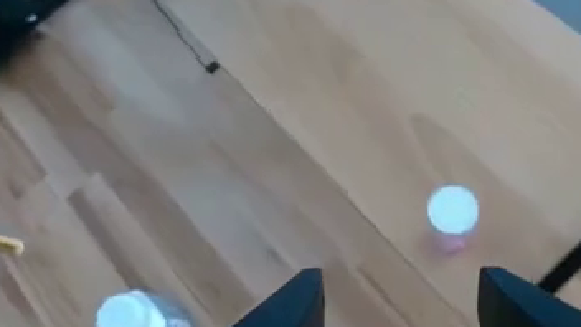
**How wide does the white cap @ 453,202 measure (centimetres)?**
2.6

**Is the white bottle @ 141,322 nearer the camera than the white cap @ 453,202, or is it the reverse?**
white cap

